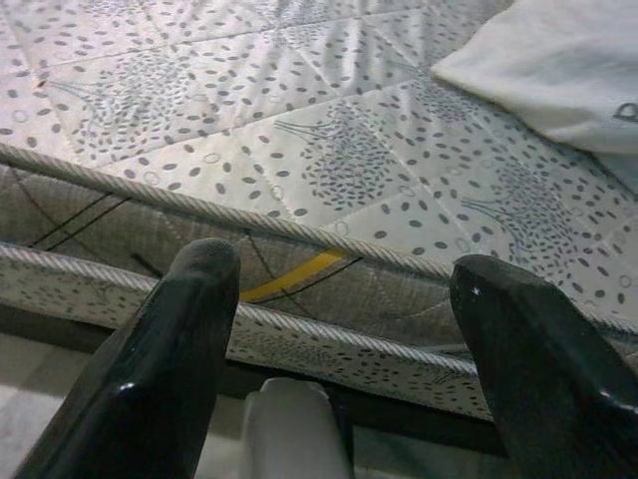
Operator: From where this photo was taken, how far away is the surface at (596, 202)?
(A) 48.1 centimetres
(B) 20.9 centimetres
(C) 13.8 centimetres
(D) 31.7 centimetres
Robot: (D)
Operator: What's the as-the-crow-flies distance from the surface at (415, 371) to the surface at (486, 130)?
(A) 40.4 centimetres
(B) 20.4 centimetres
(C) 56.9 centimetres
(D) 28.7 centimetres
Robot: (B)
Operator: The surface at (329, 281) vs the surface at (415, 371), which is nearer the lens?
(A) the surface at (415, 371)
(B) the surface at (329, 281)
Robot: (B)
